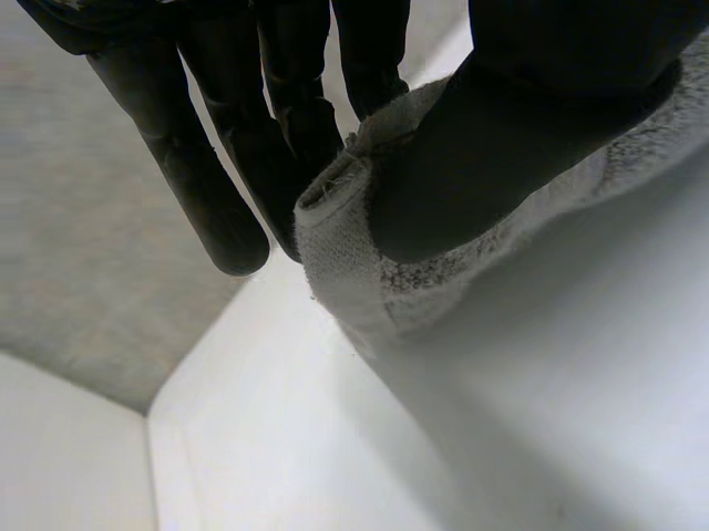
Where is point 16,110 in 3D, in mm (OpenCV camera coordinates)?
(-428, -201, 544)

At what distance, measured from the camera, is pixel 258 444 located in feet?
1.55

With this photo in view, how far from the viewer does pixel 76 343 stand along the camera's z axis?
2.117 feet

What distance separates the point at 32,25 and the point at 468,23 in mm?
677

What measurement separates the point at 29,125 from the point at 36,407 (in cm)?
36.3

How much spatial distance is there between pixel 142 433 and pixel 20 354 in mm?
204

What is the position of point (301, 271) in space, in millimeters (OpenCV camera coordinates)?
(-80, 4, 650)

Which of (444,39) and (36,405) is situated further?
(444,39)

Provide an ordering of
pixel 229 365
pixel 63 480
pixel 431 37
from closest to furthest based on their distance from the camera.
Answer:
1. pixel 63 480
2. pixel 229 365
3. pixel 431 37

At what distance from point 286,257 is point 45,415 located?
0.38 meters

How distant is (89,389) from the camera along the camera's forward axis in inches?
26.23

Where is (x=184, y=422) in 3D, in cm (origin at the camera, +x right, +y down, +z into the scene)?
(-23.8, 21.3, 60.2)

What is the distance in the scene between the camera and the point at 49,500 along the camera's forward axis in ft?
1.46

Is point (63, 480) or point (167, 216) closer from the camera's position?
point (63, 480)

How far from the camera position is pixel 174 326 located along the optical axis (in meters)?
0.70

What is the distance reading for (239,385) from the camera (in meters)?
0.57

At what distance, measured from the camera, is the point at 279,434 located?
46.1cm

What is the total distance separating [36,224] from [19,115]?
0.456ft

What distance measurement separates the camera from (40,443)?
0.51 m

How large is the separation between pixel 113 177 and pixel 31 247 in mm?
143

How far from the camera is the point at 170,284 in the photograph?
0.69 meters

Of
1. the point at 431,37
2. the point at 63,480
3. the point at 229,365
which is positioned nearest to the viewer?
the point at 63,480

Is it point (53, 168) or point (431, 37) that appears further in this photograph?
point (431, 37)
